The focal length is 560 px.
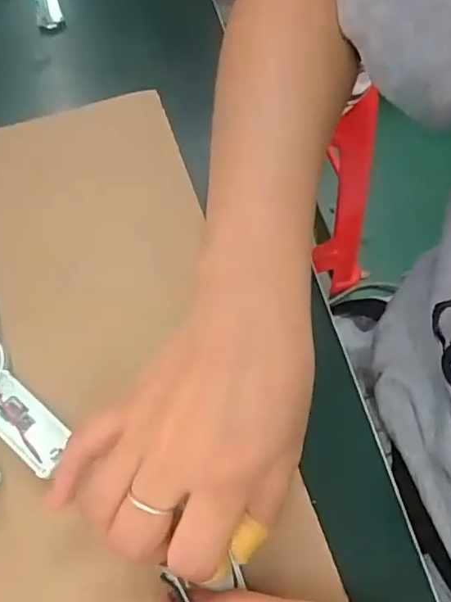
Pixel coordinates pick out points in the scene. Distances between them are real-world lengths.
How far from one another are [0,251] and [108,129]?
9.9cm

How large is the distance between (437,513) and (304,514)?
0.087 meters

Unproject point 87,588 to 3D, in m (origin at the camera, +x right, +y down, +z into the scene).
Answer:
(-0.062, 0.130, 0.232)

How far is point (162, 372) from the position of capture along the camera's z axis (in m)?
0.224

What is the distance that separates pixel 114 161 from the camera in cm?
34.2

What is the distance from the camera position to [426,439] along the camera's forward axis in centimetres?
30.3

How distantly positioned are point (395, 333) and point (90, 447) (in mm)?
208

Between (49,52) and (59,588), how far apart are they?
13.48 inches

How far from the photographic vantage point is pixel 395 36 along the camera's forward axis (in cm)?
28.4

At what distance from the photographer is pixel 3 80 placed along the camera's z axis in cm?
39.4

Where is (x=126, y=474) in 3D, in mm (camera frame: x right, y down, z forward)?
(-38, 68, 206)

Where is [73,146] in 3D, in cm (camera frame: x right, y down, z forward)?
(-9.1, -8.8, 34.6)

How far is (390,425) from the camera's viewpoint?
31.9cm

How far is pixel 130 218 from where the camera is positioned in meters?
0.329

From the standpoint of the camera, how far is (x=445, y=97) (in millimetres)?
292

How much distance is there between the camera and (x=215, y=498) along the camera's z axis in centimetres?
19.4
